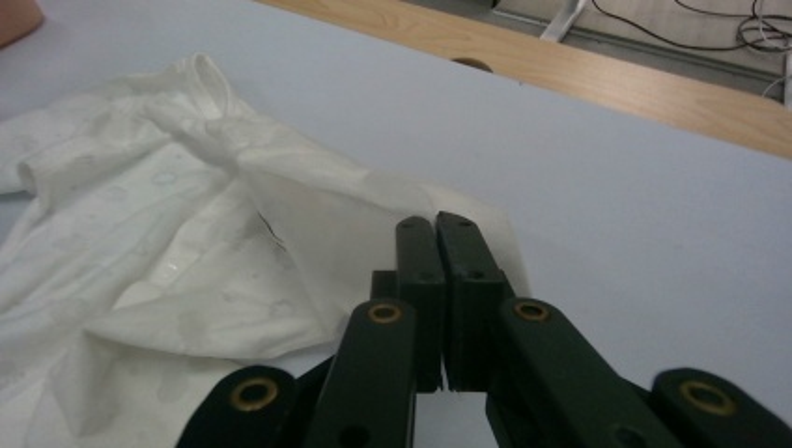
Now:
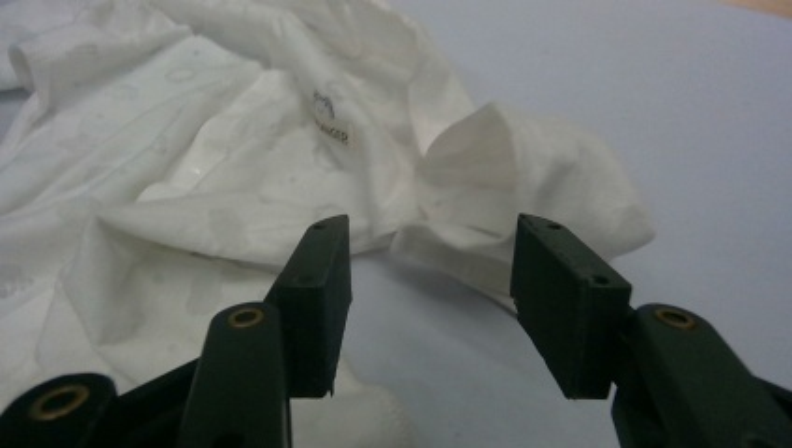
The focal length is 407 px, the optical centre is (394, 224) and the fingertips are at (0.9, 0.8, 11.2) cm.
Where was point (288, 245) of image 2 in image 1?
[245, 342]
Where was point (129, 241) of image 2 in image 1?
[110, 344]
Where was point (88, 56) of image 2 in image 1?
[85, 166]
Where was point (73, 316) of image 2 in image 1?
[58, 410]
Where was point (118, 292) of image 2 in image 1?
[98, 387]
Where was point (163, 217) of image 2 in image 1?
[139, 324]
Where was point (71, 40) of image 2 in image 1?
[72, 152]
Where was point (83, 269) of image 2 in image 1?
[69, 373]
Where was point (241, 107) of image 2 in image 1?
[214, 210]
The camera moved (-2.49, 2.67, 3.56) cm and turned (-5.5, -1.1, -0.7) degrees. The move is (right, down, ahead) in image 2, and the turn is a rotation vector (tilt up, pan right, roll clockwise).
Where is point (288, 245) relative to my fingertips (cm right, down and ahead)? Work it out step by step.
In image 1: (245, 342)
Lens distortion: small
Corrected for the turn = (245, 342) rotated by (5.5, 1.1, 0.7) degrees = (256, 298)
Shift in y = 298 - 245 = 53 px
Pixels from centre = 298 - 224 = 74 px
Depth = (focal length * move down - pixels from centre * move ahead) / shift = (407 * 2.67 - 74 * 3.56) / 53 = (1086.69 - 263.44) / 53 = 823.25 / 53 = 15.5 cm
Right of the camera = (x - centre x) * depth / focal length = (288 - 394) * 15.5 / 407 = -4.0 cm
Down from the camera = (y - centre y) * depth / focal length = (245 - 224) * 15.5 / 407 = 0.8 cm
Offset = (right, down, depth) - fingertips = (-4.0, 0.8, 15.5) - (0.9, 0.8, 11.2) = (-4.9, 0.0, 4.3) cm
If I closed now, would that point be between the fingertips? no
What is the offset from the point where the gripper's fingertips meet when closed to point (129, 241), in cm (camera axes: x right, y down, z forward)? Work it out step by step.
In image 1: (110, 344)
Lens distortion: small
Corrected for the turn = (110, 344) rotated by (5.5, 1.1, 0.7) degrees = (127, 298)
Shift in y = 298 - 241 = 57 px
Pixels from centre = 298 - 224 = 74 px
Depth = (focal length * move down - pixels from centre * move ahead) / shift = (407 * 2.67 - 74 * 3.56) / 57 = (1086.69 - 263.44) / 57 = 823.25 / 57 = 14.4 cm
Right of the camera = (x - centre x) * depth / focal length = (129 - 394) * 14.4 / 407 = -9.4 cm
Down from the camera = (y - centre y) * depth / focal length = (241 - 224) * 14.4 / 407 = 0.6 cm
Offset = (right, down, depth) - fingertips = (-9.4, 0.6, 14.4) - (0.9, 0.8, 11.2) = (-10.3, -0.2, 3.2) cm
If I closed now, would that point be between the fingertips? no
